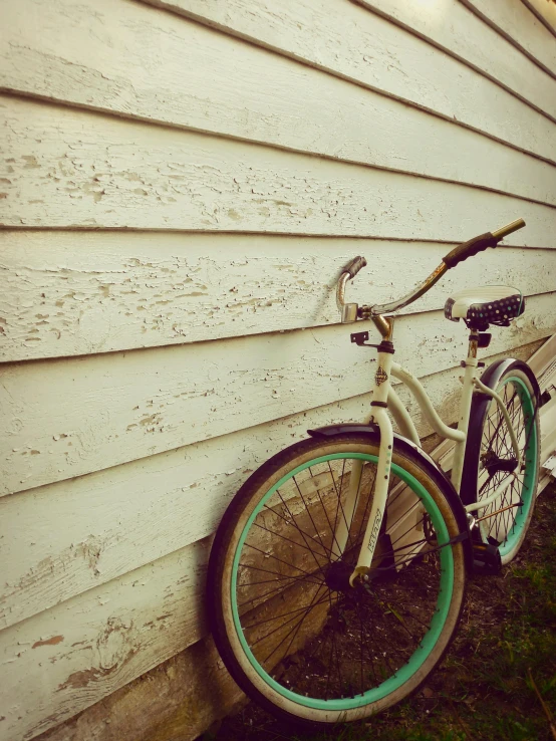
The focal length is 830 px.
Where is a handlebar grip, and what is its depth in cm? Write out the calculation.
Position in the image: (470, 249)
Opposite edges: (444, 262), (495, 237)
Size in the image = sqrt((495 - 444)^2 + (262 - 237)^2) = 57 px
Real size: about 11.6 cm
Depth = focal length * real size / size in the image = 830 * 11.6 / 57 = 168.9 cm
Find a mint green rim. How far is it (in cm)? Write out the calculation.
Position in the image: (425, 640)
Opposite edges: (324, 708), (402, 469)
Size in the image = sqrt((402 - 324)^2 + (708 - 469)^2) = 251 px
Real size: about 58.8 cm
Depth = focal length * real size / size in the image = 830 * 58.8 / 251 = 194.4 cm
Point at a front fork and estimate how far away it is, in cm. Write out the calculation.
Position in the image: (379, 471)
Opposite edges: (351, 585), (387, 352)
Size in the image = sqrt((387 - 351)^2 + (585 - 352)^2) = 236 px
Real size: about 52.2 cm
Depth = focal length * real size / size in the image = 830 * 52.2 / 236 = 183.6 cm
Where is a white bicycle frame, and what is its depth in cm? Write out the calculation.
Position in the image: (410, 432)
Opposite edges: (350, 580), (473, 341)
Size in the image = sqrt((473 - 350)^2 + (580 - 341)^2) = 269 px
Real size: about 61.2 cm
Depth = focal length * real size / size in the image = 830 * 61.2 / 269 = 188.8 cm
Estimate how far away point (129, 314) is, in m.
1.562
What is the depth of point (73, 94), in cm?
142.4
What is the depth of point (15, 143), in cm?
138.5
